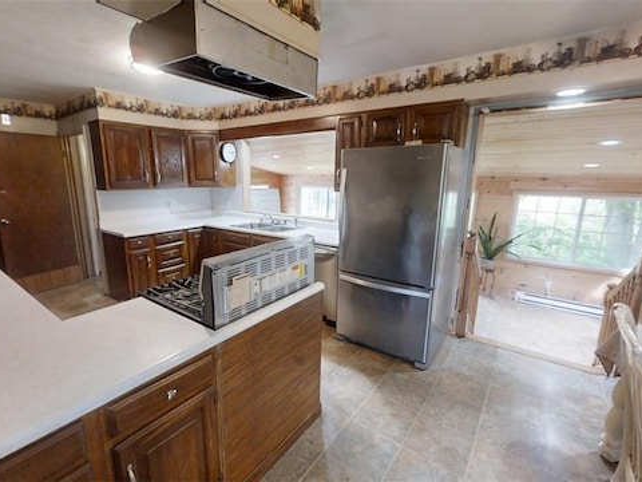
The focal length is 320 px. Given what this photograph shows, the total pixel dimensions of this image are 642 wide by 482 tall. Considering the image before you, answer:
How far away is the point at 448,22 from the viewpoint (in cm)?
189

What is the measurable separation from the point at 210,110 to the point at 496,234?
16.1 ft

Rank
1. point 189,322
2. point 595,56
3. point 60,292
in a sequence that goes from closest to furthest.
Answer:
1. point 189,322
2. point 595,56
3. point 60,292

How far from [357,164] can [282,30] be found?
1.34 m

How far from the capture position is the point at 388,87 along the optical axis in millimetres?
2788

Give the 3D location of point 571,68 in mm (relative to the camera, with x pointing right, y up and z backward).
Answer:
(1570, 1092, -2205)

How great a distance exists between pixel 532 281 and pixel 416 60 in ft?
14.8

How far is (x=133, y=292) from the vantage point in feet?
10.2

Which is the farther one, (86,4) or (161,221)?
(161,221)

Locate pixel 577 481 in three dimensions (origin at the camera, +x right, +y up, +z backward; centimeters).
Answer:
(123, -118, -170)

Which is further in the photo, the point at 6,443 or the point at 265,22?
the point at 265,22

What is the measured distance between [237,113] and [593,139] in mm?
3991

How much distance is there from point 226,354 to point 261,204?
4.18 metres

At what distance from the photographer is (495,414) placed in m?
2.11

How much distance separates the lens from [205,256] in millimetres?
3741

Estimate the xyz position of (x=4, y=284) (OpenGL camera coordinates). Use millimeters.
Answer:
(-1647, -227, -1458)

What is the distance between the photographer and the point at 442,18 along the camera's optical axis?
6.02ft

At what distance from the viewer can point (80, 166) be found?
3.70 m

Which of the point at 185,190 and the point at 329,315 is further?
the point at 185,190

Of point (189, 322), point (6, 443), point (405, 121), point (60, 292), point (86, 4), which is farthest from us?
point (60, 292)

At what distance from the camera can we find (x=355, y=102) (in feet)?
9.72

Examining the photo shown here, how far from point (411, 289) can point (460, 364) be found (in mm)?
762

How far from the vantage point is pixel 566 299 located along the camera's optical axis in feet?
17.5
